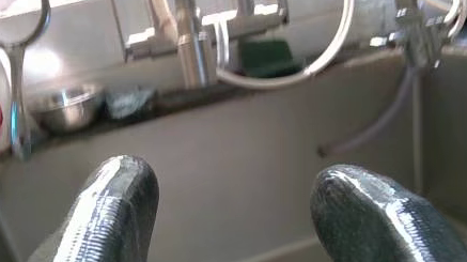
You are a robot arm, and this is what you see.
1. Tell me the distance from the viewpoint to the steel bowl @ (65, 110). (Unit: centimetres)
Its depth is about 46.0 centimetres.
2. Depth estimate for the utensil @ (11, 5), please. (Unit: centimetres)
About 45.8 centimetres from the camera.
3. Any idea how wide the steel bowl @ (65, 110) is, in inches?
It's about 2.9 inches across.
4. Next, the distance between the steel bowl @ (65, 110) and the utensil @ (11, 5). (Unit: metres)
Estimated: 0.126 metres.
